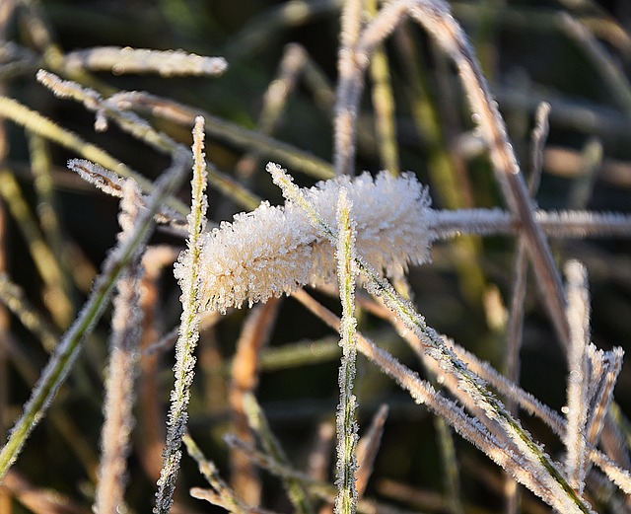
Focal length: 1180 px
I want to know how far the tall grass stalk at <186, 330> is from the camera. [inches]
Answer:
7.6 in.
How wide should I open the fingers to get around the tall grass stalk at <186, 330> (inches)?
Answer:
0.1 in.
